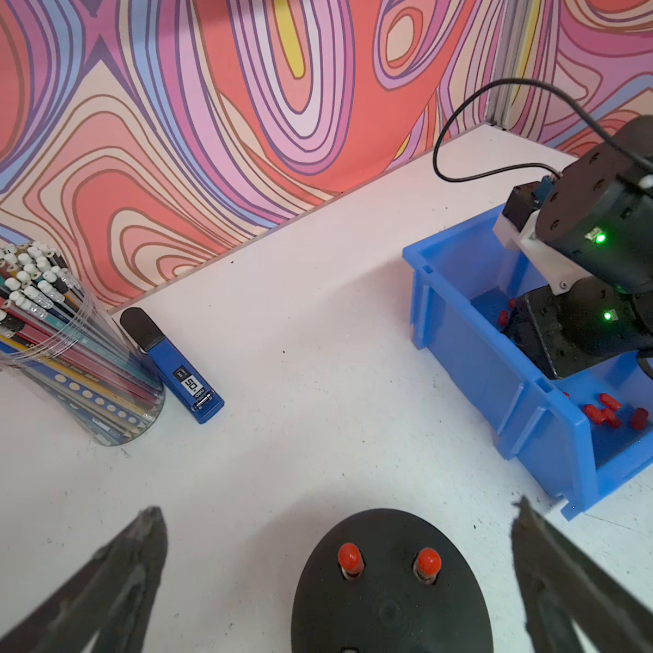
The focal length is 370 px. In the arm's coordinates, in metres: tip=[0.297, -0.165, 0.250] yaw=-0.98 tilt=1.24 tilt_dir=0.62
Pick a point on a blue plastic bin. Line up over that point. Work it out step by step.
Blue plastic bin: pixel (580, 459)
Going straight down, the gripper lands at: (355, 610)
Offset right in the image ≈ 0.154 m
Offset up in the image ≈ 0.079 m
Image right, in the arm's axes = (cos(yaw), sin(yaw)) = (cos(-0.98), sin(-0.98)) = (0.557, -0.830)
Image up, in the arm's axes = (-sin(yaw), cos(yaw)) = (0.830, 0.557)
Move = offset right × image right + offset up × image up = 0.154 × (0.557, -0.830) + 0.079 × (0.830, 0.557) = (0.151, -0.084) m
Goal = tip + move = (0.297, -0.165) + (0.151, -0.084) = (0.448, -0.249) m
Length of the move = √(0.151² + (-0.084)²) = 0.173 m
Already lined up (within 0.02 m)? 0.173 ≥ 0.02, so no
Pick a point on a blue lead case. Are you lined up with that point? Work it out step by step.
Blue lead case: pixel (177, 373)
Going straight down, the gripper lands at: (355, 610)
Offset right in the image ≈ -0.182 m
Offset up in the image ≈ 0.200 m
Image right, in the arm's axes = (cos(yaw), sin(yaw)) = (cos(-0.98), sin(-0.98)) = (0.557, -0.830)
Image up, in the arm's axes = (-sin(yaw), cos(yaw)) = (0.830, 0.557)
Move = offset right × image right + offset up × image up = -0.182 × (0.557, -0.830) + 0.200 × (0.830, 0.557) = (0.065, 0.262) m
Goal = tip + move = (0.297, -0.165) + (0.065, 0.262) = (0.362, 0.097) m
Length of the move = √(0.065² + 0.262²) = 0.270 m
Lined up (within 0.02 m)? 0.270 ≥ 0.02, so no
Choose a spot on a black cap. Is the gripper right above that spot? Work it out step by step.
Black cap: pixel (137, 322)
Going straight down, the gripper lands at: (355, 610)
Offset right in the image ≈ -0.239 m
Offset up in the image ≈ 0.256 m
Image right, in the arm's axes = (cos(yaw), sin(yaw)) = (cos(-0.98), sin(-0.98)) = (0.557, -0.830)
Image up, in the arm's axes = (-sin(yaw), cos(yaw)) = (0.830, 0.557)
Move = offset right × image right + offset up × image up = -0.239 × (0.557, -0.830) + 0.256 × (0.830, 0.557) = (0.079, 0.341) m
Goal = tip + move = (0.297, -0.165) + (0.079, 0.341) = (0.376, 0.176) m
Length of the move = √(0.079² + 0.341²) = 0.350 m
Lined up (within 0.02 m)? 0.350 ≥ 0.02, so no
